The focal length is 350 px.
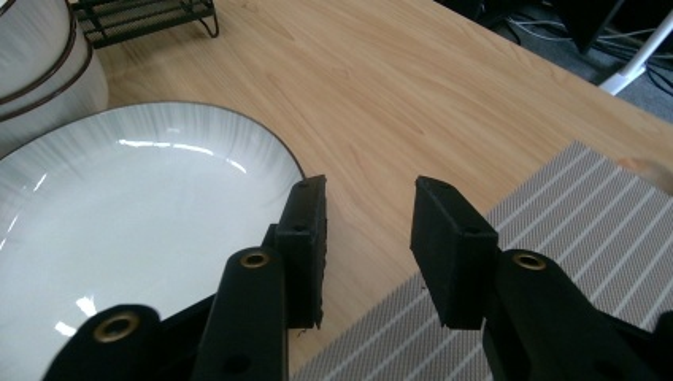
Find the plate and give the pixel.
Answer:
[135, 238]

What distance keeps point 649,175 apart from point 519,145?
0.099 metres

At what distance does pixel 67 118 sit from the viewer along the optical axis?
20.9 cm

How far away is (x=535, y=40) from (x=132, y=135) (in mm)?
1839

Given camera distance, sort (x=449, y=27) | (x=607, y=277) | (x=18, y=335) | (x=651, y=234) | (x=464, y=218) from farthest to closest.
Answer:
(x=449, y=27) > (x=651, y=234) > (x=607, y=277) > (x=18, y=335) > (x=464, y=218)

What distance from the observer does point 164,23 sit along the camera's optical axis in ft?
1.022

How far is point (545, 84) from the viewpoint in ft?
1.088

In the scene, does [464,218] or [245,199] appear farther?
[245,199]

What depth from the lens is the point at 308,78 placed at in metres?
0.320

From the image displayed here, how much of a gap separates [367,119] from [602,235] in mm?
186

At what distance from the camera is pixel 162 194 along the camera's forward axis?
0.220 m

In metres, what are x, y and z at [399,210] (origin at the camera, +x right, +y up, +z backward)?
(0.043, -0.014, -0.235)

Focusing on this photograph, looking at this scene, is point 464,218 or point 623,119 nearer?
point 464,218

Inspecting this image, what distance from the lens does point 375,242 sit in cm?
21.9

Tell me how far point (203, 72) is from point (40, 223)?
183 mm

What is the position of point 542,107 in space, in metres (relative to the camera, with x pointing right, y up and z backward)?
(0.187, 0.075, -0.311)

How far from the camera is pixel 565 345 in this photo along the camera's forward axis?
5.0 centimetres

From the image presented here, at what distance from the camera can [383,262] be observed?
211 millimetres
